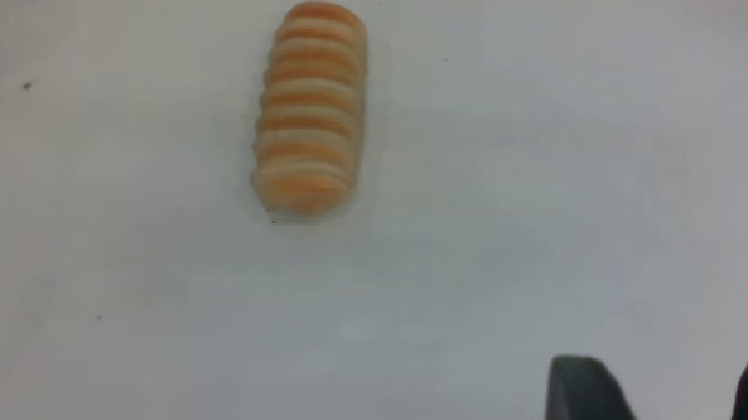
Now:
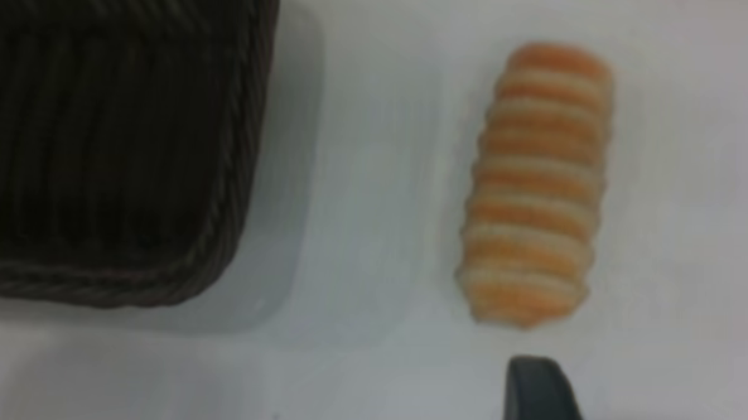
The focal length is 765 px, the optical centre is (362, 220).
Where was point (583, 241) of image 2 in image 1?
[350, 139]
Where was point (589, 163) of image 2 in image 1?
[350, 83]
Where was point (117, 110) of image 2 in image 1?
out of view
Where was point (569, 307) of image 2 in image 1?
[342, 186]
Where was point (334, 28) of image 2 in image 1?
[141, 10]
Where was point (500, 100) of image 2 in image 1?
[278, 43]
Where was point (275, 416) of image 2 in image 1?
[100, 316]
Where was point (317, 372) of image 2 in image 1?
[137, 276]
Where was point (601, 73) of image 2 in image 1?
[355, 22]
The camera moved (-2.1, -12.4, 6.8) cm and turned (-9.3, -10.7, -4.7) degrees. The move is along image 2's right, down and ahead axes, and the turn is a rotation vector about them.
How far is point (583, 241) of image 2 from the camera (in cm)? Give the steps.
In image 1: (350, 139)
Lens distortion: small
Corrected for the turn = (350, 139) rotated by (9.3, 10.7, 4.7) degrees = (509, 13)
Shift in y = 13 - 241 = -228 px
Pixels from centre = 13 - 220 = -207 px
Depth = (focal length * move down - pixels from centre * move ahead) / shift = (765 * (-12.4) - (-207) * 6.8) / (-228) = (-9486 - (-1407.6)) / (-228) = -8078.4 / (-228) = 35.4 cm
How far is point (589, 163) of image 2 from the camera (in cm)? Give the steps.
In image 1: (350, 83)
Lens distortion: small
Corrected for the turn = (350, 83) rotated by (9.3, 10.7, 4.7) degrees = (514, -48)
Shift in y = -48 - 163 = -211 px
Pixels from centre = -48 - 220 = -268 px
Depth = (focal length * move down - pixels from centre * move ahead) / shift = (765 * (-12.4) - (-268) * 6.8) / (-211) = (-9486 - (-1822.4)) / (-211) = -7663.6 / (-211) = 36.3 cm
